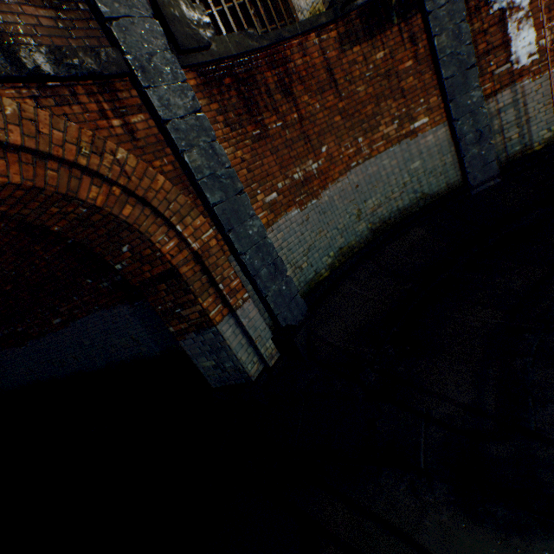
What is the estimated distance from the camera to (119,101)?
3287 millimetres

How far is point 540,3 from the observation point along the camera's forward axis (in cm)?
419

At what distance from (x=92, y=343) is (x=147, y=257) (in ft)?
13.8

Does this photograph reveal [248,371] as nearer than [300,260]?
Yes

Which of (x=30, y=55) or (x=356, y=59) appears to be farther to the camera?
(x=356, y=59)

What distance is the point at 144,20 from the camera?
11.1ft

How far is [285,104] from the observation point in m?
4.84

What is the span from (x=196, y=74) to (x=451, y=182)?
5643 mm

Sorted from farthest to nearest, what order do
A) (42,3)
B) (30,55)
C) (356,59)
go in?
(356,59)
(42,3)
(30,55)

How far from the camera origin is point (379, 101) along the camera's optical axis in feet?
18.1

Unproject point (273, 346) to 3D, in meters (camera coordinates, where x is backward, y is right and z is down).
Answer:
(-4.43, -0.05, 1.12)

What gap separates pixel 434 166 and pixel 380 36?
2.75m

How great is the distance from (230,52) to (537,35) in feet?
19.4

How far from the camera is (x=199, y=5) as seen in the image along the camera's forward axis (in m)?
3.96

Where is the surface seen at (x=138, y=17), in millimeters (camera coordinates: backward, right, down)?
(-3338, -1664, -3124)

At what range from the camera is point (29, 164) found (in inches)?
99.7

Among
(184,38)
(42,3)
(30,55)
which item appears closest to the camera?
(30,55)

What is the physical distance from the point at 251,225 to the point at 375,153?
3.35m

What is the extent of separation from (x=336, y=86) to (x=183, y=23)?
2.82 metres

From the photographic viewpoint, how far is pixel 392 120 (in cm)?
568

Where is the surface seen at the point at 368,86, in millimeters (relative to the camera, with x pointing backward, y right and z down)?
(-5391, 1777, -3714)

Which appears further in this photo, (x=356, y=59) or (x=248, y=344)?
(x=356, y=59)

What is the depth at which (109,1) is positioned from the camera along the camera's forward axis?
10.3 feet
